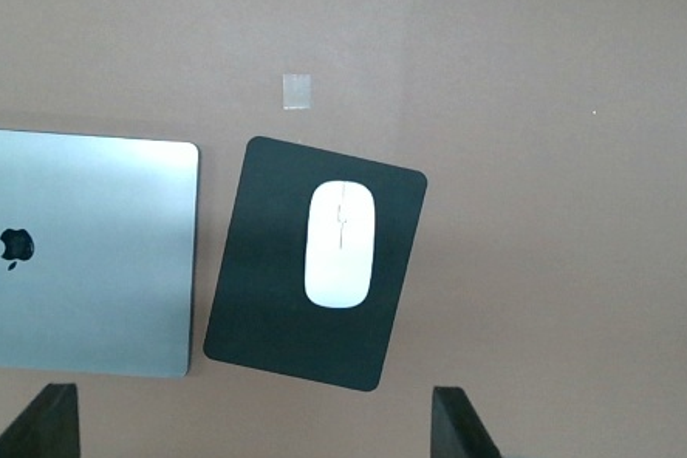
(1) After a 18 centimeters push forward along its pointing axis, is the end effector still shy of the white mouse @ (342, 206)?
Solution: yes
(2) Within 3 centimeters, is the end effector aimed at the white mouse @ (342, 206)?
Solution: no
